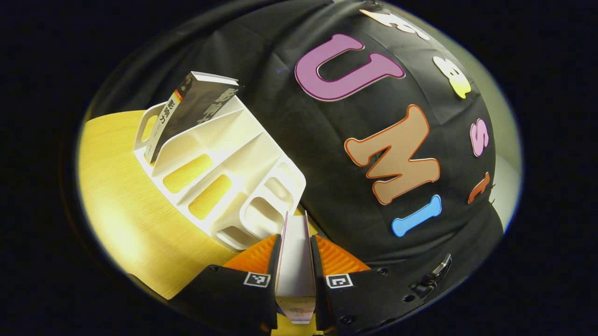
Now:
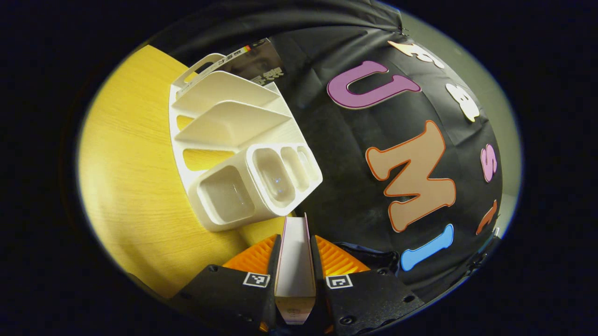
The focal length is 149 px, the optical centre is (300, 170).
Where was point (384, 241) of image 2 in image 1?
[373, 212]
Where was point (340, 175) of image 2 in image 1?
[323, 163]
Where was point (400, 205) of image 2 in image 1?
[383, 183]
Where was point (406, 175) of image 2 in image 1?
[387, 159]
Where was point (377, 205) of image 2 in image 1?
[362, 184]
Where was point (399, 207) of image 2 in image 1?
[382, 185]
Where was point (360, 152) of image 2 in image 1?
[339, 141]
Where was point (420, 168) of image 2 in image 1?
[401, 152]
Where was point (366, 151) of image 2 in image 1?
[345, 143]
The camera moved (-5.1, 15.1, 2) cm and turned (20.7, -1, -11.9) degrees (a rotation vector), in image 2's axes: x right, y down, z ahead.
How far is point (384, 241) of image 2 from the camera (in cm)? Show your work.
In image 1: (373, 212)
Lens distortion: too large to triangulate
Depth ~ 39.8 cm
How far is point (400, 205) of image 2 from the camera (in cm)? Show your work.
In image 1: (383, 183)
Lens distortion: too large to triangulate
Depth ~ 38.5 cm
